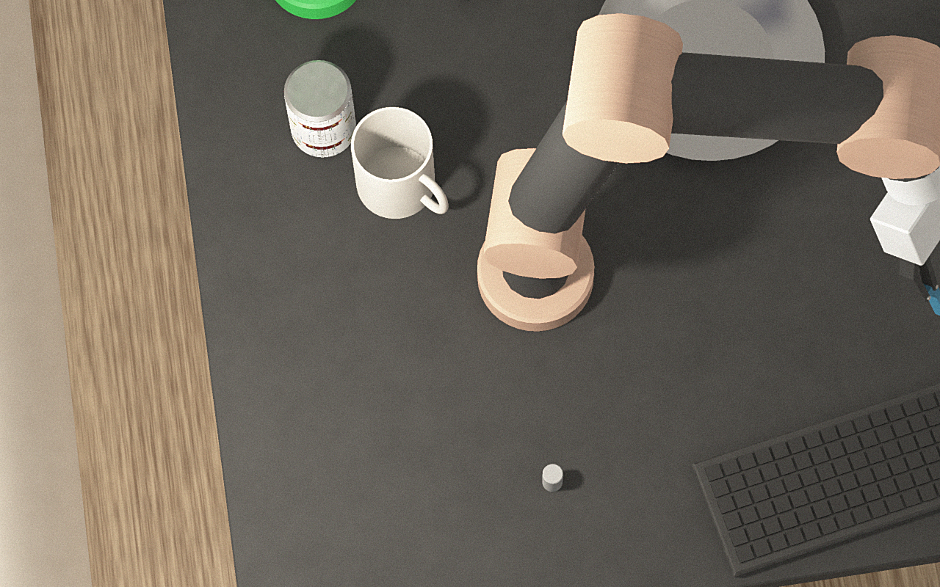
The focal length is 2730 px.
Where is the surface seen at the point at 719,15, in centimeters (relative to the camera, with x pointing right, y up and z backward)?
(28.6, 31.9, -313.7)

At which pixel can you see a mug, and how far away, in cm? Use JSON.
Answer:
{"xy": [395, 164], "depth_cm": 308.0}

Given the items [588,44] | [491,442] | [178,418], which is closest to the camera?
[588,44]

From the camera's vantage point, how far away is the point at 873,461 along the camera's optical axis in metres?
2.94

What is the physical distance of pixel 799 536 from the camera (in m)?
2.92

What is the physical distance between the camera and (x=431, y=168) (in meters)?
3.00

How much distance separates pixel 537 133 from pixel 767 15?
301mm

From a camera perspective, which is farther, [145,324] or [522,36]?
[145,324]

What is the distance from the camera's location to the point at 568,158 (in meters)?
2.62

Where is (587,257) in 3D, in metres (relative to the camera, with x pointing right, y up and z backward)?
(0.129, 0.039, -3.006)

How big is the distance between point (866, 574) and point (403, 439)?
3.465ft

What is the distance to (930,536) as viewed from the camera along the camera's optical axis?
293.0 centimetres

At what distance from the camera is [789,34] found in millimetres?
3120

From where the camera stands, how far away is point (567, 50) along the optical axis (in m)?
3.13

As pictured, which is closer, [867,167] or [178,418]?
[867,167]

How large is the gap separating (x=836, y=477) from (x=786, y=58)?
49.9 cm

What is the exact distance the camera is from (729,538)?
2918 millimetres

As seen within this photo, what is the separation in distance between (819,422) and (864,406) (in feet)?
0.19

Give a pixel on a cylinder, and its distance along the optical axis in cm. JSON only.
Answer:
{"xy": [552, 478], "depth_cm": 292.3}
